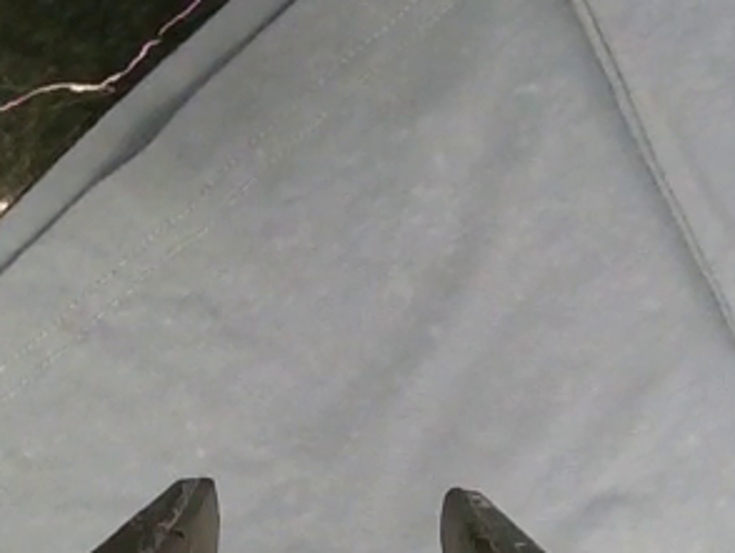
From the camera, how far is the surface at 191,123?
The camera is 8.0in from the surface at 191,123.

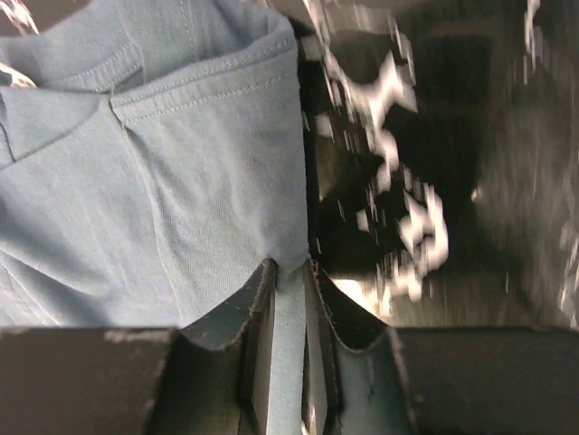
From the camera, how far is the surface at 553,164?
The camera is 4.2in from the surface at 553,164.

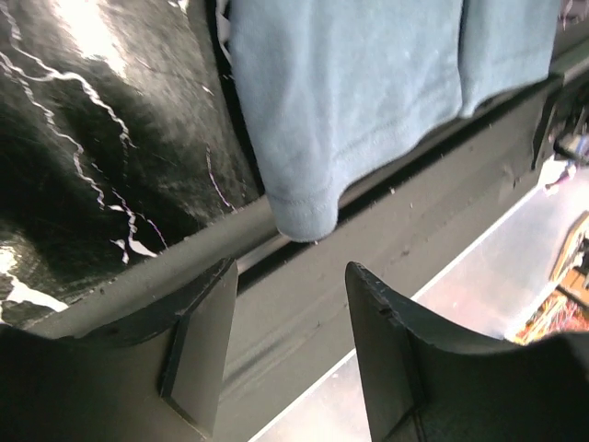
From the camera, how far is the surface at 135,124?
The camera is 4.4in from the surface at 135,124.

